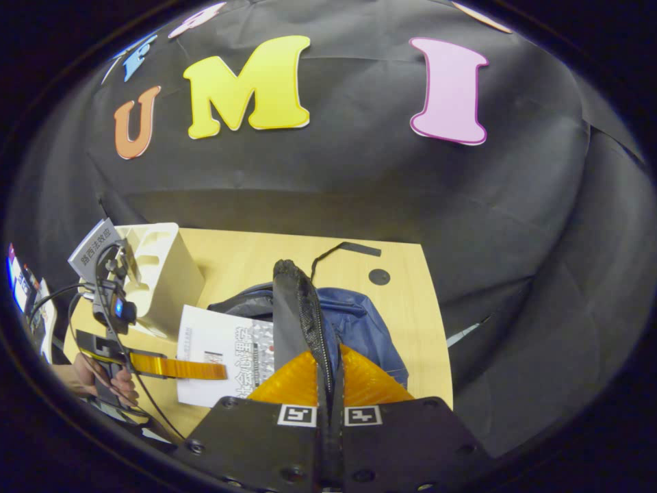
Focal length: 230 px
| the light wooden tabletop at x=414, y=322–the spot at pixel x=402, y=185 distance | 0.35 meters |
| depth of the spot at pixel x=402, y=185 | 0.50 meters |
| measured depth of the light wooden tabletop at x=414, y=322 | 0.44 meters |
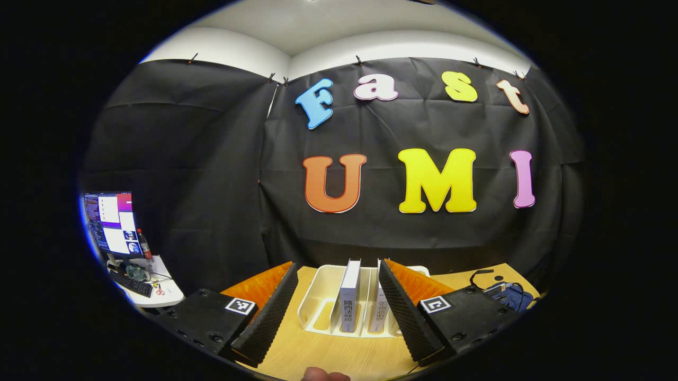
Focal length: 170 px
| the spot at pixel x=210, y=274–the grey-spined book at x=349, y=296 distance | 0.69 meters |
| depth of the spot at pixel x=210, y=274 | 0.52 meters |
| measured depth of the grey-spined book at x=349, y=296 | 0.26 meters |
